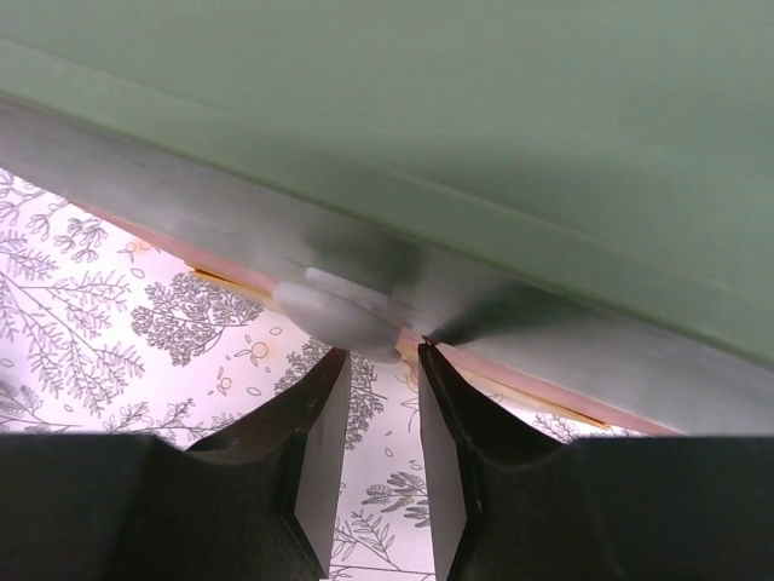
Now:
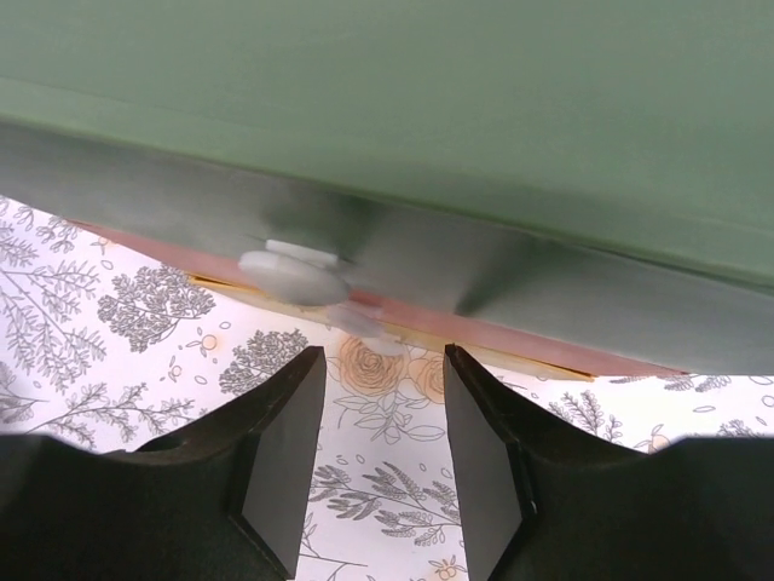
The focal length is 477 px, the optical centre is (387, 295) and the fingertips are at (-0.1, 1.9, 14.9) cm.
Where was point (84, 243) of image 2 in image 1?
[109, 251]
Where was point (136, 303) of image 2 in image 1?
[174, 312]
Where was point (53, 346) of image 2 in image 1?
[83, 365]
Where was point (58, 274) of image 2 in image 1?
[83, 286]
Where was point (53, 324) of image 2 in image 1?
[82, 341]
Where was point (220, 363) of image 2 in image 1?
[274, 372]
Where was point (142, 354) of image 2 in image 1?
[185, 367]
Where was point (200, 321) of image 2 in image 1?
[247, 328]
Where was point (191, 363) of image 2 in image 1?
[242, 374]
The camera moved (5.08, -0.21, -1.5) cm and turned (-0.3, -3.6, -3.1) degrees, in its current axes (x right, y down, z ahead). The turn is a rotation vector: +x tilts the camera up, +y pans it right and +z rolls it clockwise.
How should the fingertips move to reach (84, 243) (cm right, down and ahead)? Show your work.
In image 1: (109, 251)
Lens distortion: small
Without the rotation = (109, 251) rotated by (0.3, 3.6, 3.1) degrees = (150, 236)
Disparity in x = 150 − 84 = 66 px
Pixels from centre = 150 − 387 = -237 px
Depth = (focal length × move right − pixels from centre × move ahead) ÷ disparity = (477 × 5.08 − (-237) × (-1.5)) ÷ 66 = (2423.16 − 355.5) ÷ 66 = 2067.66 ÷ 66 = 31.3 cm
Right of the camera ≈ -20.2 cm
Down from the camera ≈ -3.4 cm
From the fingertips = (right, down, depth) − fingertips = (-20.2, -3.4, 31.3) − (-0.1, 1.9, 14.9) = (-20.1, -5.3, 16.4) cm
Between the fingers? no
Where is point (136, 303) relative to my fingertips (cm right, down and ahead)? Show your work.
In image 1: (174, 312)
Lens distortion: small
Without the rotation = (174, 312) rotated by (0.3, 3.6, 3.1) degrees = (209, 299)
Disparity in x = 209 − 136 = 73 px
Pixels from centre = 209 − 387 = -178 px
Depth = (focal length × move right − pixels from centre × move ahead) ÷ disparity = (477 × 5.08 − (-178) × (-1.5)) ÷ 73 = (2423.16 − 267) ÷ 73 = 2156.16 ÷ 73 = 29.5 cm
Right of the camera ≈ -15.7 cm
Down from the camera ≈ 0.5 cm
From the fingertips = (right, down, depth) − fingertips = (-15.7, 0.5, 29.5) − (-0.1, 1.9, 14.9) = (-15.6, -1.4, 14.6) cm
Between the fingers? no
